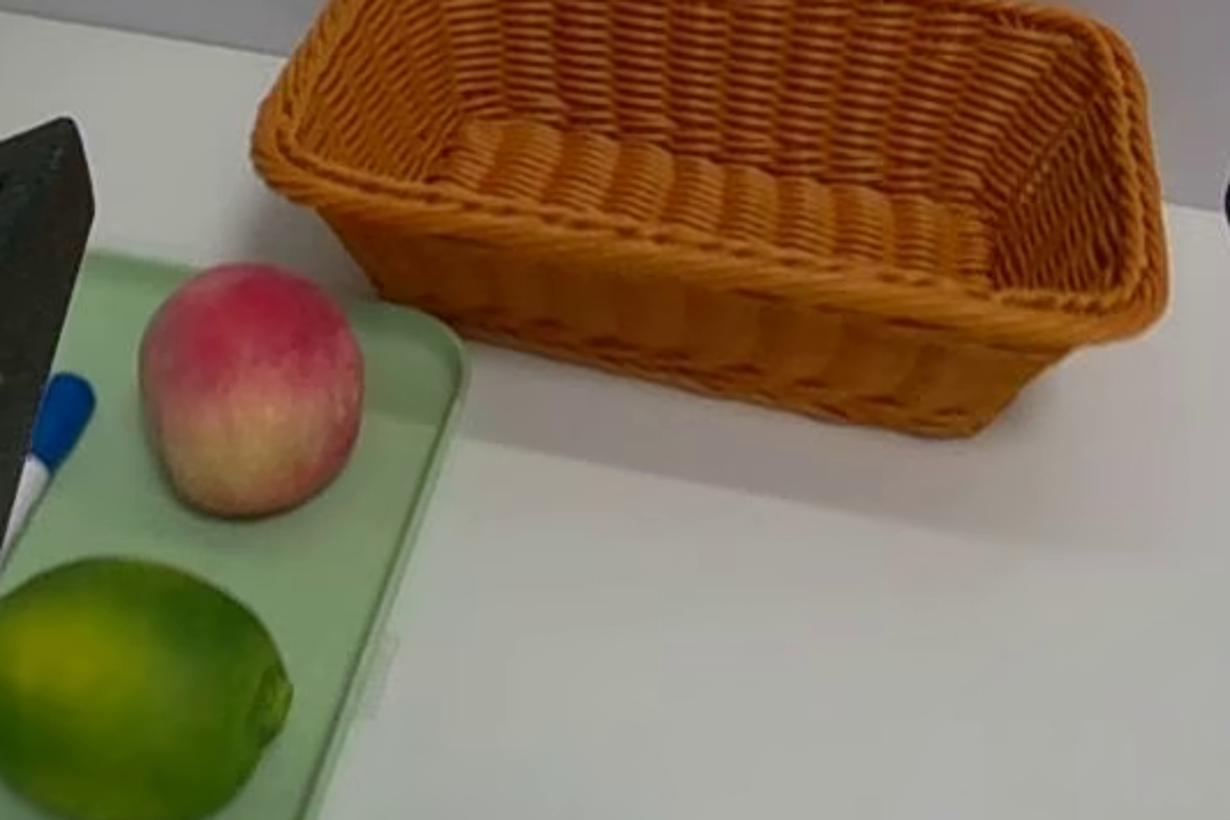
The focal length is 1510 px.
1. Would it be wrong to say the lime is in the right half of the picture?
yes
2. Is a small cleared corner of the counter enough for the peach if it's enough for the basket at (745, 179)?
yes
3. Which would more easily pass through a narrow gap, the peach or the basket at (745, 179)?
the peach
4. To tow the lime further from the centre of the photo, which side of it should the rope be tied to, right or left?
left
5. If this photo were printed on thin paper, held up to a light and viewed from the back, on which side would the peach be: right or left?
right
